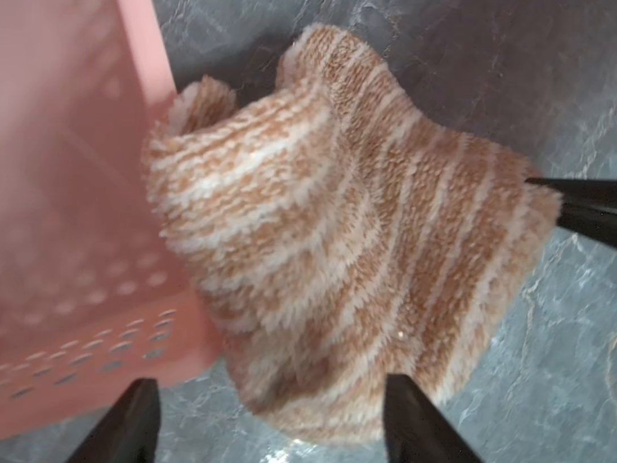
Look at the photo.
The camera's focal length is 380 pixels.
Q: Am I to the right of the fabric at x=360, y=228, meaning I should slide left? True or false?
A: False
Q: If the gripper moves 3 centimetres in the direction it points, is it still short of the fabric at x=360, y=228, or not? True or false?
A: True
